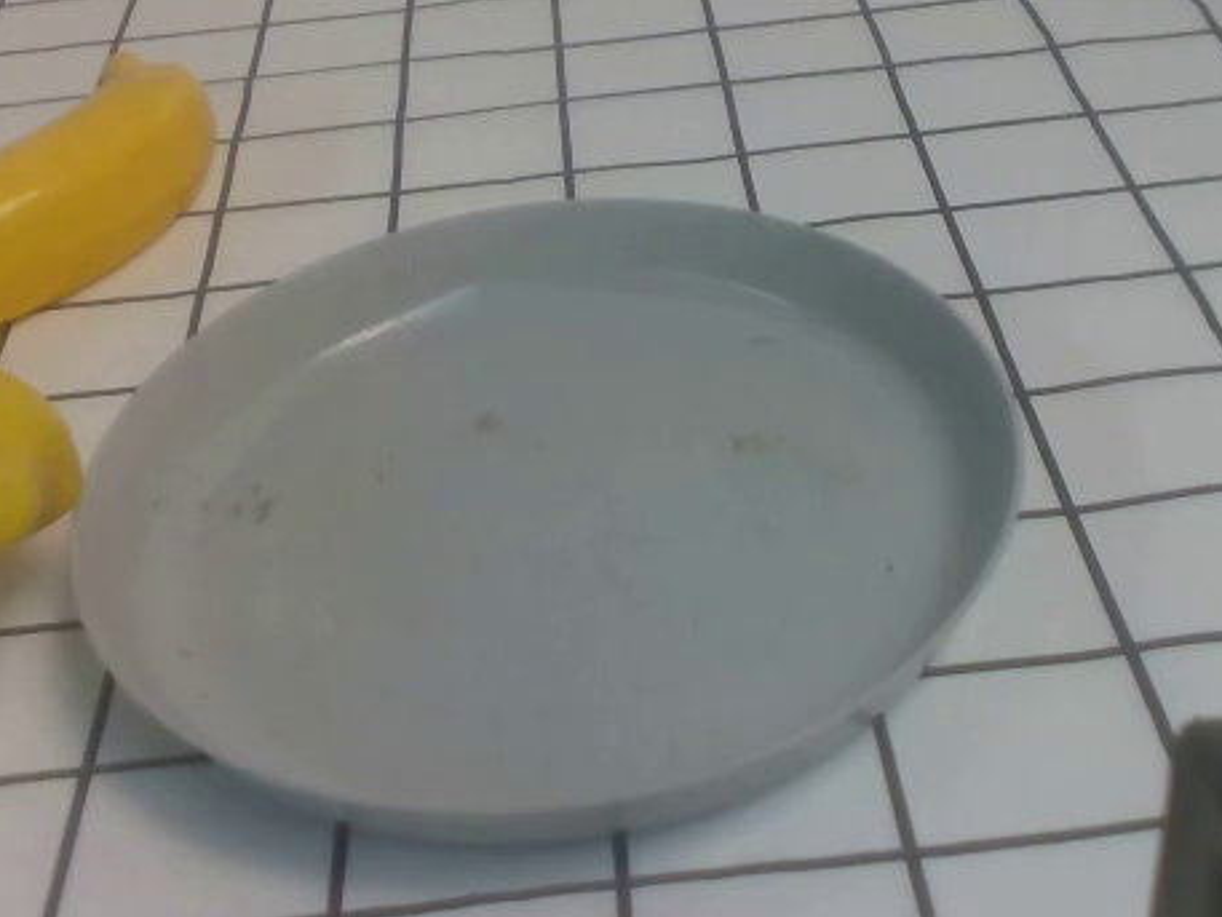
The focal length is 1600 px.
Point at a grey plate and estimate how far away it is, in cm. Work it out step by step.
Pixel: (538, 522)
Endpoints: (81, 599), (1018, 443)
Size in the image = √((1018 - 81)² + (599 - 443)²) = 950 px
Actual size ≈ 18.2 cm
Depth = focal length × actual size / size in the image = 1600 × 18.2 / 950 = 30.7 cm
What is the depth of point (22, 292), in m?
0.394
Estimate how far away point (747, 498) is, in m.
0.331
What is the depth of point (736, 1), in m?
0.507
